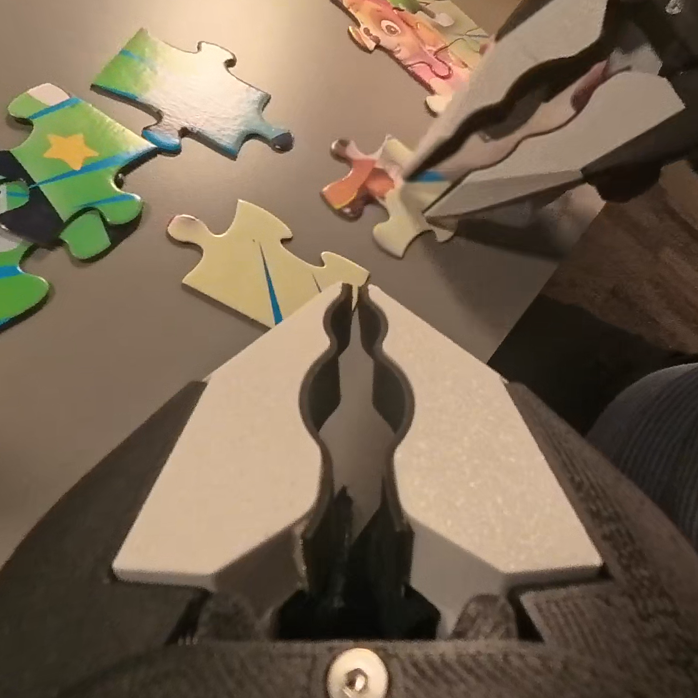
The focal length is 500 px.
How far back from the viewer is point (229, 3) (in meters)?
0.240

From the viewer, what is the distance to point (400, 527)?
0.077 meters

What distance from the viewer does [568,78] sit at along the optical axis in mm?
205

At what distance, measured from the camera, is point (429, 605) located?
15.3 centimetres

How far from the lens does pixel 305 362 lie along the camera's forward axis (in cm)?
10.1

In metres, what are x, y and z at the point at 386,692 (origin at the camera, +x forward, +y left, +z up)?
(0.051, -0.004, -0.035)

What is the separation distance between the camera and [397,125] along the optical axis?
0.246m

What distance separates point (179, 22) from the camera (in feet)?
0.732

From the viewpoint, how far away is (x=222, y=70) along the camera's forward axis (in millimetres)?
219

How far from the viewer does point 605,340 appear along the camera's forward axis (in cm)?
37.4
